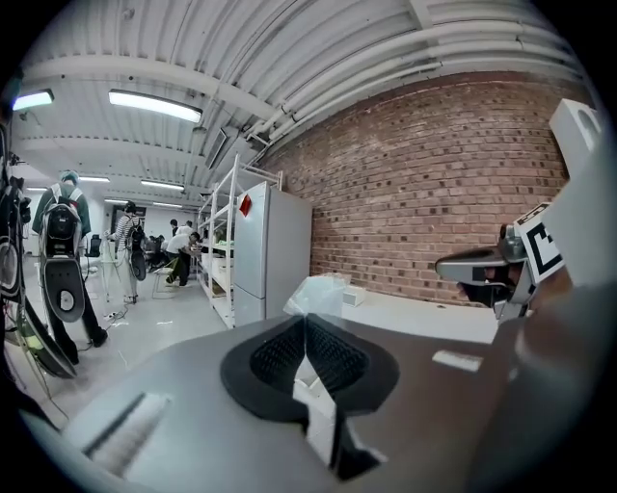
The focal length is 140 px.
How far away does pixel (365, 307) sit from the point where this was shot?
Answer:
roughly 75.2 centimetres
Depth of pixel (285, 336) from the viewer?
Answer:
roughly 8.1 centimetres
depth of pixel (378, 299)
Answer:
roughly 86.0 centimetres
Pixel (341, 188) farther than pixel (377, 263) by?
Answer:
roughly 23.1 centimetres
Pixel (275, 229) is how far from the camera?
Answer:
roughly 105.8 centimetres
